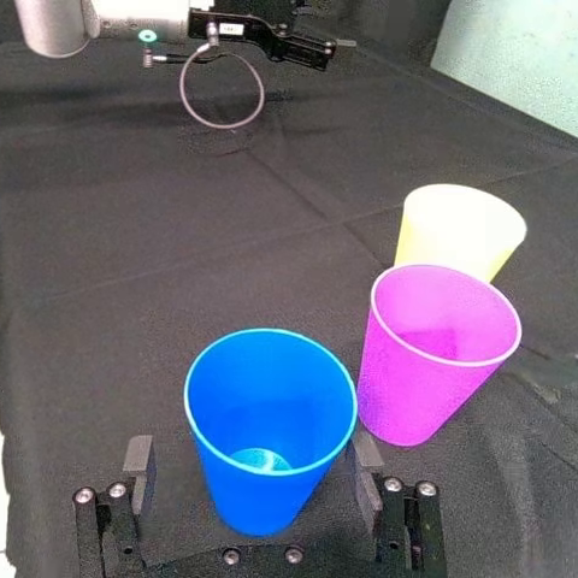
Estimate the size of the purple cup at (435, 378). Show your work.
True size ≈ 8.6 cm
Edges: (427, 438), (452, 270)
Size in the image = sqrt((452 - 427)^2 + (438 - 270)^2) = 170 px
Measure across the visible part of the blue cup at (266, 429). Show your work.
True size ≈ 6.0 cm
Edges: (199, 449), (355, 403)
Size in the image = sqrt((355 - 199)^2 + (449 - 403)^2) = 163 px
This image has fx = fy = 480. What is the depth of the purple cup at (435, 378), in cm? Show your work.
Depth = focal length * true size / size in the image = 480 * 8.6 / 170 = 24.3 cm
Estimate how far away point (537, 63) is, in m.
0.80
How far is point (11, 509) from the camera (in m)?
0.23
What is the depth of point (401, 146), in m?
0.50
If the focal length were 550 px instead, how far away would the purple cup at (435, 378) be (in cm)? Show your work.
Depth = focal length * true size / size in the image = 550 * 8.6 / 170 = 27.8 cm
